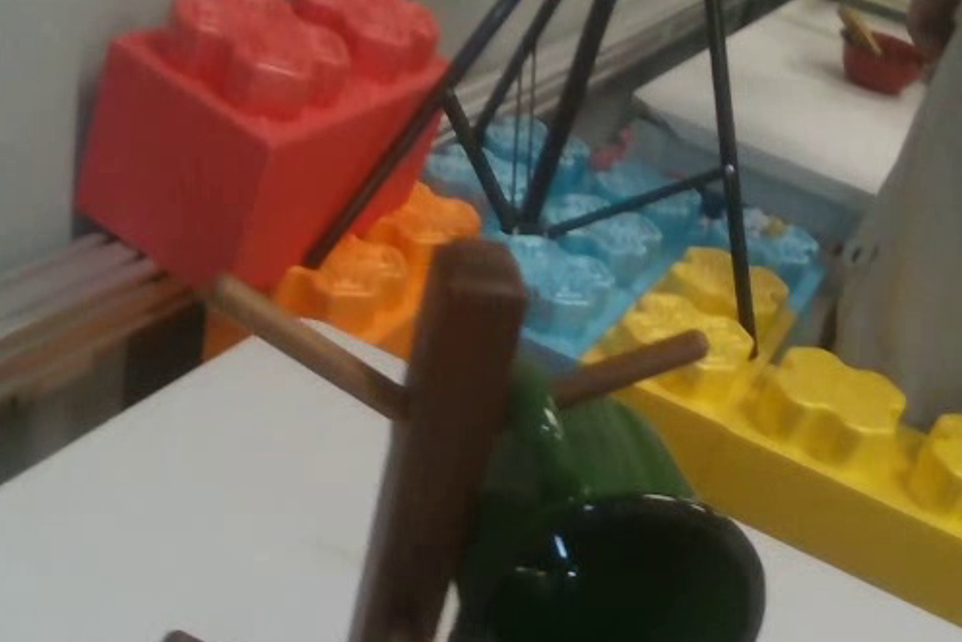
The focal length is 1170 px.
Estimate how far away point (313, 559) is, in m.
0.64
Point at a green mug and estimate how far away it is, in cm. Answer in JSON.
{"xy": [617, 592], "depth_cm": 38.5}
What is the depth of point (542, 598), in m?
0.39
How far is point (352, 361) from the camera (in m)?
0.30
